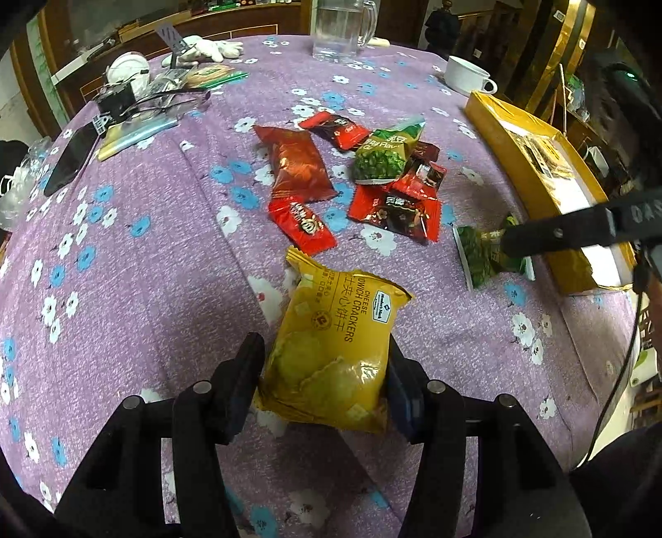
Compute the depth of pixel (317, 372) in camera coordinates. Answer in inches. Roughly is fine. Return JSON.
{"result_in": 4}
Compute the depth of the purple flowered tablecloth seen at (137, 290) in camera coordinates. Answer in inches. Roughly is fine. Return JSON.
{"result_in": 5}
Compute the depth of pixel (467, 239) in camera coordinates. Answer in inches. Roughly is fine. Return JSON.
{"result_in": 6}
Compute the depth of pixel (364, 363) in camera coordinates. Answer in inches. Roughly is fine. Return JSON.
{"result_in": 4}
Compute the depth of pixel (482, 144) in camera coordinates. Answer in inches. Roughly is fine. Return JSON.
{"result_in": 10}
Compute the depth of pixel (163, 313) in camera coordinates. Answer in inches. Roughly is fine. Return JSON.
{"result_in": 5}
